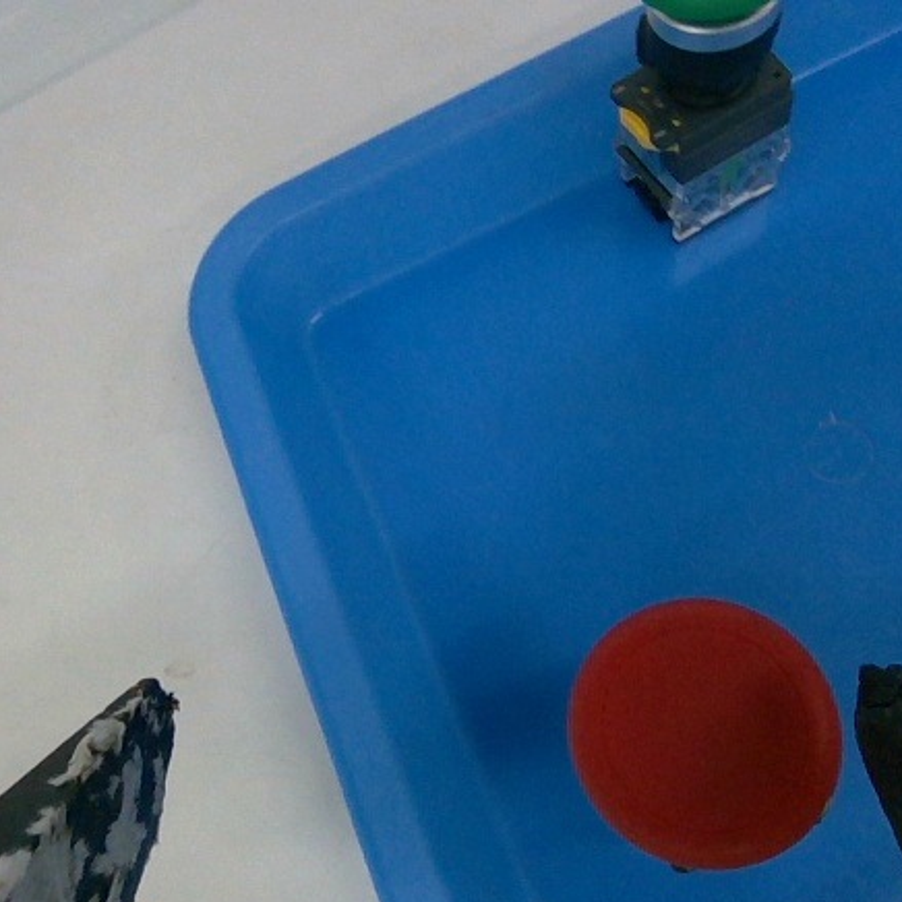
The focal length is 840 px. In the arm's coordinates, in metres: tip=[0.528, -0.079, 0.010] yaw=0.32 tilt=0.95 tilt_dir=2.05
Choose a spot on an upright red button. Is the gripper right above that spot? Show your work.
Upright red button: at (706, 733)
Going straight down, the gripper lands at: (550, 726)
Offset right in the image ≈ 0.021 m
Offset up in the image ≈ -0.003 m
Image right, in the arm's axes = (cos(yaw), sin(yaw)) = (cos(0.32), sin(0.32)) = (0.949, 0.315)
Image up, in the arm's axes = (-sin(yaw), cos(yaw)) = (-0.315, 0.949)
Move = offset right * image right + offset up * image up = 0.021 * (0.949, 0.315) + (-0.003) * (-0.315, 0.949) = (0.021, 0.004) m
Target = tip + move = (0.528, -0.079) + (0.021, 0.004) = (0.549, -0.075) m
Distance to move = sqrt(0.021^2 + 0.004^2) = 0.021 m
Lined up (within 0.02 m)? 0.021 >= 0.02, so no
